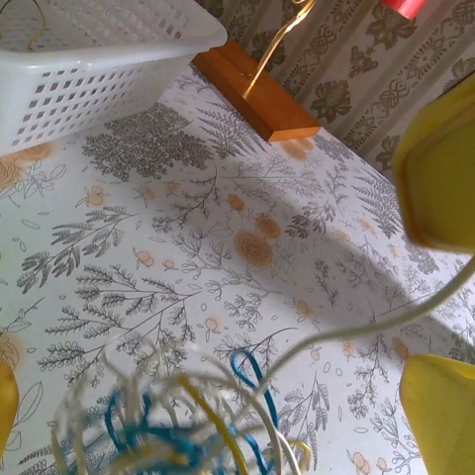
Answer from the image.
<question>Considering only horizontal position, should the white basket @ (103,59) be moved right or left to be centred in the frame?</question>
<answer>right</answer>
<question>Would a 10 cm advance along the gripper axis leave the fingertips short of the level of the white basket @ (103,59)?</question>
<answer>yes</answer>
